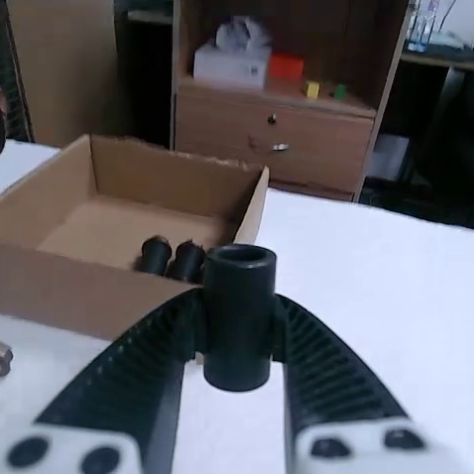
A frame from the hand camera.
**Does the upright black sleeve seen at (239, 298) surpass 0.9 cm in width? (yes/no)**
Yes

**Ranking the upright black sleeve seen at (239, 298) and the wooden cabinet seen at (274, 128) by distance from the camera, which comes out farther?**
wooden cabinet

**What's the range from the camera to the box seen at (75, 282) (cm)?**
24.2

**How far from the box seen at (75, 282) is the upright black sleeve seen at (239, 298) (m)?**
0.153

